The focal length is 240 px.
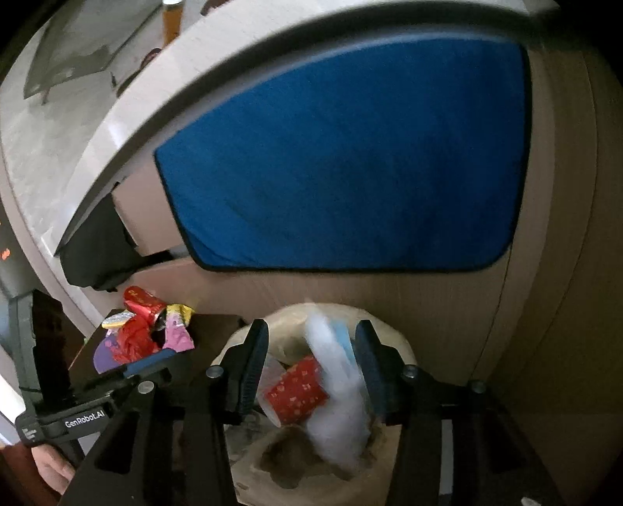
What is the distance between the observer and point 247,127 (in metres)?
0.173

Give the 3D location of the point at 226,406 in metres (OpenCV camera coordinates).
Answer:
(-0.027, 0.046, 0.064)

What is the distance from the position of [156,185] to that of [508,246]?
0.398 metres

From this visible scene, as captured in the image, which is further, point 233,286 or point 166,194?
point 233,286

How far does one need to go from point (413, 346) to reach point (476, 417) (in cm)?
28.5

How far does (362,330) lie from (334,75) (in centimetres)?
17.1

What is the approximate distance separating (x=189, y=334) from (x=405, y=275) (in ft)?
1.131

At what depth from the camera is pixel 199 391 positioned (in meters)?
0.065

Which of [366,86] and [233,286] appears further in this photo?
[233,286]

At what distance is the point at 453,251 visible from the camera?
0.197 m

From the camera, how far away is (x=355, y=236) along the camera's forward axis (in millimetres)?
216

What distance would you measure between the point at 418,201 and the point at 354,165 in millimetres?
60

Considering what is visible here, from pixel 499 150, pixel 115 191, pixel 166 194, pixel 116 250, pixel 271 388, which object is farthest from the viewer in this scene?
pixel 116 250

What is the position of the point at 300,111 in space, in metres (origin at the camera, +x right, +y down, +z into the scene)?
(-0.008, -0.117, 0.157)

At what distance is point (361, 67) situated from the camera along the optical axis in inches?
4.92

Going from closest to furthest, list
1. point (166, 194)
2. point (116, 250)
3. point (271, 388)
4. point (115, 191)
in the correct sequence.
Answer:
point (271, 388) < point (166, 194) < point (115, 191) < point (116, 250)

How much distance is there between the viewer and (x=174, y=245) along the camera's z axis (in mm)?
300

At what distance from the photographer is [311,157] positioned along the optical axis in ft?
0.587

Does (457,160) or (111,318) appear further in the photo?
(111,318)

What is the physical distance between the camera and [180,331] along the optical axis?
323 mm

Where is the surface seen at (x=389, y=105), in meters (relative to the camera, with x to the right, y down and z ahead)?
(0.057, -0.114, 0.138)

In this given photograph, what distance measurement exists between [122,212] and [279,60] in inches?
12.50

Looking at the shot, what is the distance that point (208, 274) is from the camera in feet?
1.052
